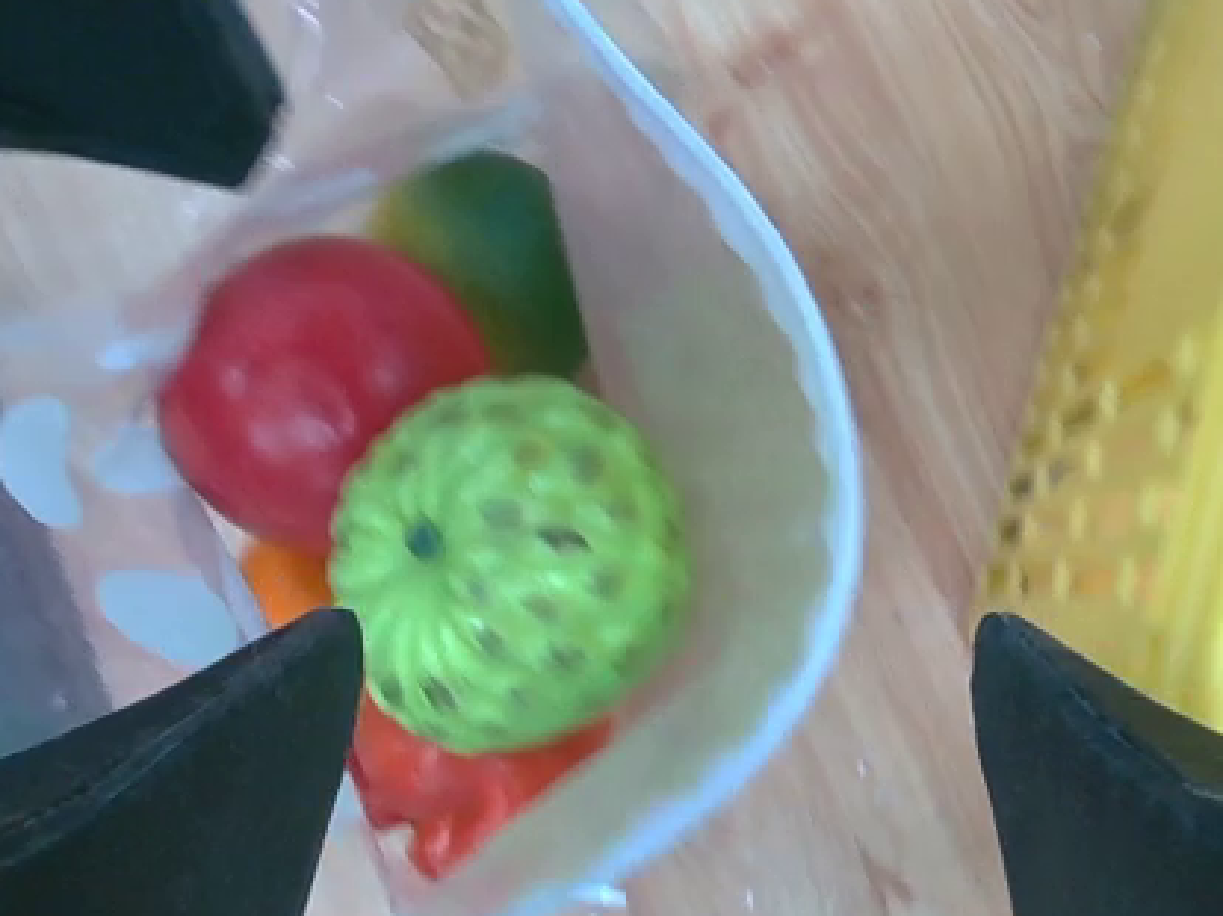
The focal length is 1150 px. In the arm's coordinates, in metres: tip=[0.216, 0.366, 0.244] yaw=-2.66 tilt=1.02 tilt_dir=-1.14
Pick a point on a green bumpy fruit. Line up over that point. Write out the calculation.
Green bumpy fruit: pixel (515, 571)
Where the gripper would land: (649, 652)
Error right in the image ≈ -0.025 m
Error up in the image ≈ 0.014 m
Image right, in the arm's axes = (cos(yaw), sin(yaw)) = (cos(-2.66), sin(-2.66)) = (-0.886, -0.463)
Image up, in the arm's axes = (-sin(yaw), cos(yaw)) = (0.463, -0.886)
Move = error right × image right + error up × image up = -0.025 × (-0.886, -0.463) + 0.014 × (0.463, -0.886) = (0.029, -0.001) m
Goal = tip + move = (0.216, 0.366) + (0.029, -0.001) = (0.245, 0.365) m
Distance to move = √(0.029² + (-0.001)²) = 0.029 m
Lined up already (within 0.02 m)? 0.029 ≥ 0.02, so no
